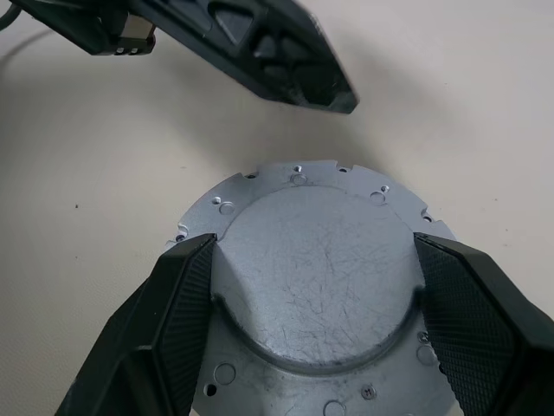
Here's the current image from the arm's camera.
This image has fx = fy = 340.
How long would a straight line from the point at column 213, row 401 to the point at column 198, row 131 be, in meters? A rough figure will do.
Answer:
0.12 m or so.
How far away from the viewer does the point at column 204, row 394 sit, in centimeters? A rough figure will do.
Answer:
Maybe 8 cm.
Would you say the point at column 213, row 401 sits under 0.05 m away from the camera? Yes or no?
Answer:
no
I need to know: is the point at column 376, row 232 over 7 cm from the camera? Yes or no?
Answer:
yes
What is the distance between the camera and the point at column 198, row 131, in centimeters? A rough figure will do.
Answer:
Looks like 16 cm.
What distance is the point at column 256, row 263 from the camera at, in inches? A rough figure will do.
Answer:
The depth is 4 in.
